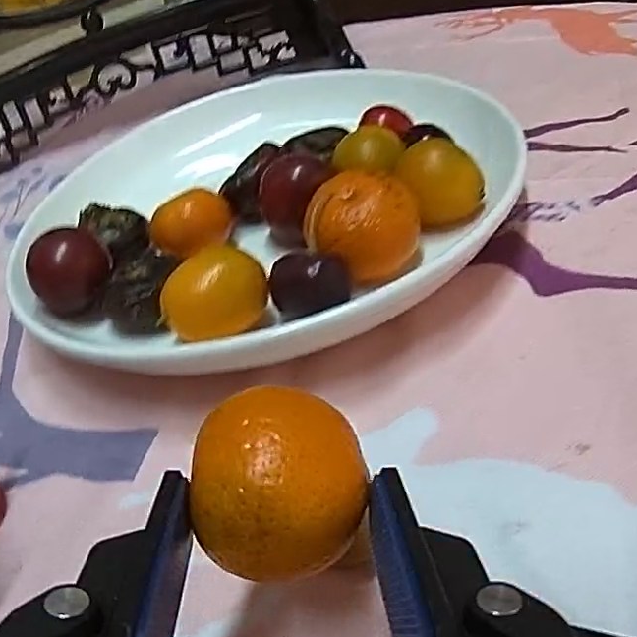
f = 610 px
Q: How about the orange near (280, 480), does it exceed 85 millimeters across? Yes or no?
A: no
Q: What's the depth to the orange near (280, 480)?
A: around 110 millimeters
